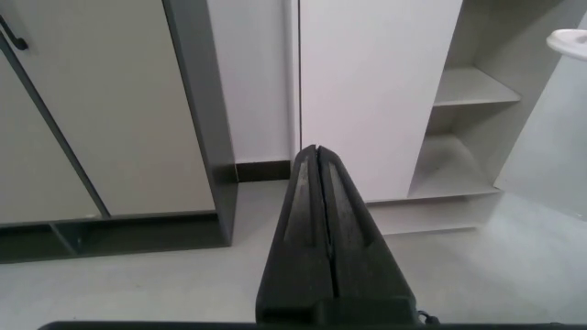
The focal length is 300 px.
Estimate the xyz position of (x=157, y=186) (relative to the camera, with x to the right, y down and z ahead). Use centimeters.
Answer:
(-27.4, 3.6, 60.3)

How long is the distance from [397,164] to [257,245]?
38.4cm

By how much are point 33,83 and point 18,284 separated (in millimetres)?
495

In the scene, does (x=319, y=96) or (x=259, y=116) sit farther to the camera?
(x=259, y=116)

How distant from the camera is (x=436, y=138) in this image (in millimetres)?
833

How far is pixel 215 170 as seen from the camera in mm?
632

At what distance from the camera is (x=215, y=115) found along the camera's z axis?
681 mm

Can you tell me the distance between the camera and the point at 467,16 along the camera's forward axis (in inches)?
27.09

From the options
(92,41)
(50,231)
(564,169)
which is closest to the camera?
(92,41)

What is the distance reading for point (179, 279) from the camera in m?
0.674

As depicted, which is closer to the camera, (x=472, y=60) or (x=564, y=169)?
(x=564, y=169)

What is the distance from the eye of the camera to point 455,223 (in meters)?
0.747

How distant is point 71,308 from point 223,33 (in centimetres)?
68.4

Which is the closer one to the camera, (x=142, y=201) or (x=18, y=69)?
(x=18, y=69)

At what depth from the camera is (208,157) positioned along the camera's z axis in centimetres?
58.5

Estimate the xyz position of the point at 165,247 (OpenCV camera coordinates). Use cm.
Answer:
(-30.8, 18.9, 72.2)

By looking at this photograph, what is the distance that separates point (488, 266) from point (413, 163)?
12.69 inches

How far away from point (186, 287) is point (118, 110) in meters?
0.396

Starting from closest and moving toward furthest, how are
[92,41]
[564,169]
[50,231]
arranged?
1. [92,41]
2. [564,169]
3. [50,231]

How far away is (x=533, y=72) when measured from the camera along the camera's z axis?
0.564 meters

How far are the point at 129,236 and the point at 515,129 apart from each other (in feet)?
2.961

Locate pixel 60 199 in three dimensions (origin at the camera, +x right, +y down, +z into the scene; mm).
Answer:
(-471, 62, 601)

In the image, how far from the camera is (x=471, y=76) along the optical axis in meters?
0.681
